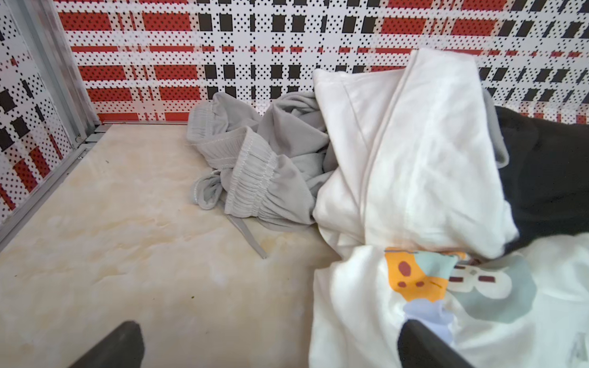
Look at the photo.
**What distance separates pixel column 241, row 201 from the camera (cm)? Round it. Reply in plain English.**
The distance between the lens and pixel column 241, row 201 is 24 cm.

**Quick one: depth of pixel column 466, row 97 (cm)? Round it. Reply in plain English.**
In this image, the depth of pixel column 466, row 97 is roughly 19 cm.

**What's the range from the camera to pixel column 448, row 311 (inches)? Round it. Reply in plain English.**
Looking through the camera, pixel column 448, row 311 is about 6 in away.

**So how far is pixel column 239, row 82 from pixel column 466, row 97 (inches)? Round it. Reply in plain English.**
The distance from pixel column 239, row 82 to pixel column 466, row 97 is 14 in.

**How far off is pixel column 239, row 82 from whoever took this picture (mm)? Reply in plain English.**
Seen from the camera, pixel column 239, row 82 lies at a depth of 454 mm.

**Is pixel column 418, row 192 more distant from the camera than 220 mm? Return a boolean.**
False

